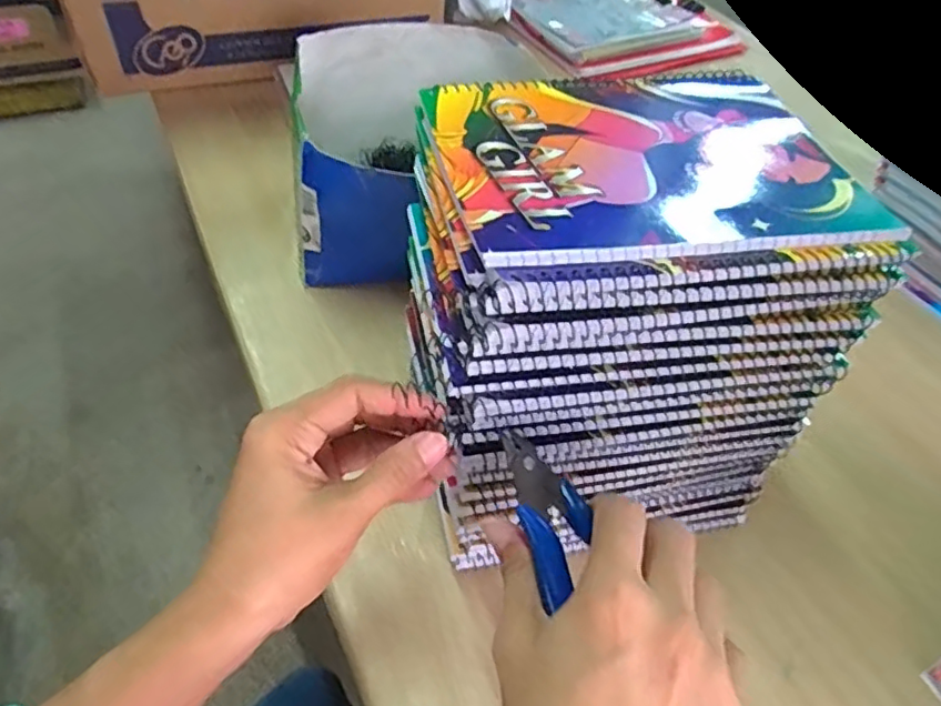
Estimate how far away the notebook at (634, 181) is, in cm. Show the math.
Edge pixels: (420, 95), (909, 233)
Physical size ≈ 24.3 cm
Apparent size = √((909 − 420)² + (233 − 95)²) = 508 px
Focal length ≈ 670 px
Depth = focal length × physical size ÷ apparent size = 670 × 24.3 ÷ 508 = 32.0 cm
